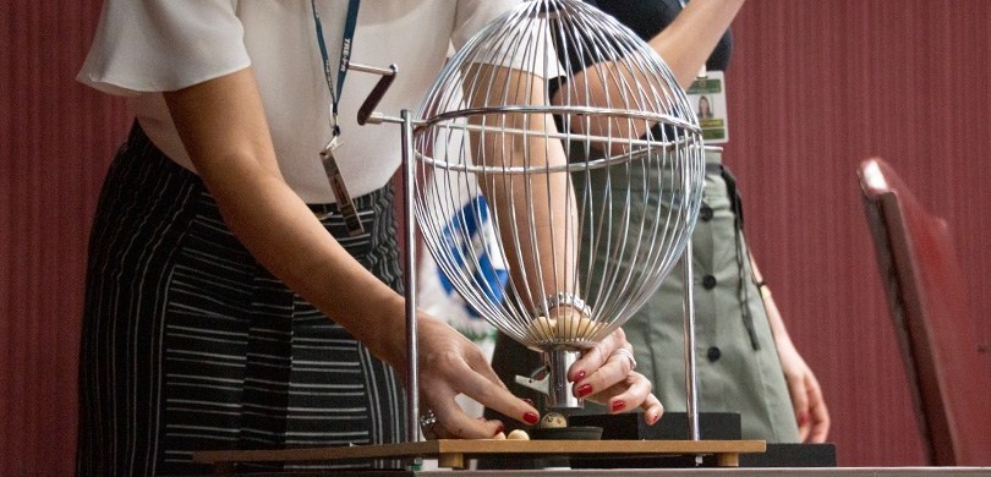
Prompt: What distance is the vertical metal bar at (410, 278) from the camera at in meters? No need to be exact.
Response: approx. 1.8m

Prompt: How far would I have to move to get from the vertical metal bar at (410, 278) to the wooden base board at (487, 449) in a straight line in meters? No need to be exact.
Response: approx. 0.2m

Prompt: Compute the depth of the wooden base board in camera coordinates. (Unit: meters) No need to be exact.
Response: approx. 1.7m

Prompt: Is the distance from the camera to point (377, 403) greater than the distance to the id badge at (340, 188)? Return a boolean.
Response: true

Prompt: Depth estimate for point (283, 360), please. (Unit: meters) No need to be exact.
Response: approx. 2.4m

